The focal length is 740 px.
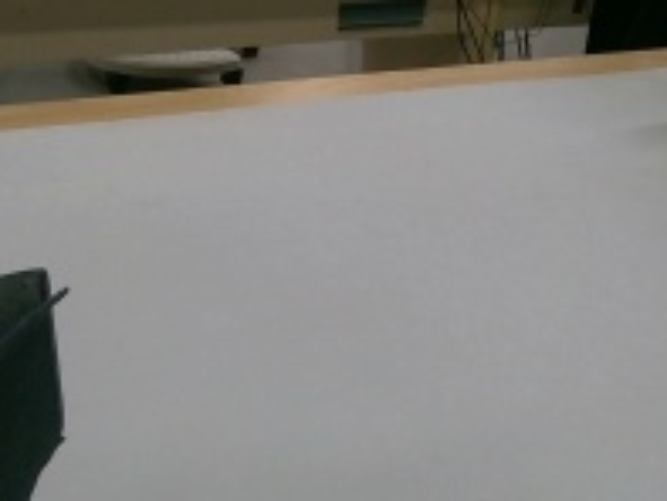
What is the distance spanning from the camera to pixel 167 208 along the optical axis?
35.5cm

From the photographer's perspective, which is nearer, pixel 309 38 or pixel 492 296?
pixel 492 296

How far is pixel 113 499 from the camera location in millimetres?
209

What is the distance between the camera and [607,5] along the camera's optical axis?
156.9 cm

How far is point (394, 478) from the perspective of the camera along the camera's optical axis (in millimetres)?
223

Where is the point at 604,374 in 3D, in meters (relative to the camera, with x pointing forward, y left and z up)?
(0.272, -0.098, -0.045)

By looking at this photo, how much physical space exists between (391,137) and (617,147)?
139mm

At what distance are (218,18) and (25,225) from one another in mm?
1252

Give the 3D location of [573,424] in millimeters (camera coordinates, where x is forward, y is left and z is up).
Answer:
(248, -80, -58)

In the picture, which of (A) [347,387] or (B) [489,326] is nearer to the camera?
(A) [347,387]

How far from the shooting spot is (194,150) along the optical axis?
415mm

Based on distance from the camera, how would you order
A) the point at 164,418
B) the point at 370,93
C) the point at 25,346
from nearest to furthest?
the point at 25,346 → the point at 164,418 → the point at 370,93

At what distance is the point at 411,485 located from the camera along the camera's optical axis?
221 mm

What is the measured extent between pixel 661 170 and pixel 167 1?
1214 millimetres

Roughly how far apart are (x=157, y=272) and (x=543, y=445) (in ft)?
0.547

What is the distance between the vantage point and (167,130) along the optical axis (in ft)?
1.435

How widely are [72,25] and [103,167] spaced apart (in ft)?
3.736

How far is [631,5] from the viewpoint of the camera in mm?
1529

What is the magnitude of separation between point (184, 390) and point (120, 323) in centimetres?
4.7

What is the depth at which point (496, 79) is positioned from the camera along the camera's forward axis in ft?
1.996

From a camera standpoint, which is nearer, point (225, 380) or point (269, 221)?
point (225, 380)

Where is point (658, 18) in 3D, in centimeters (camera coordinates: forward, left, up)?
(150.1, -65.0, 46.5)

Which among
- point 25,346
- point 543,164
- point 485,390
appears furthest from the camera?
point 543,164
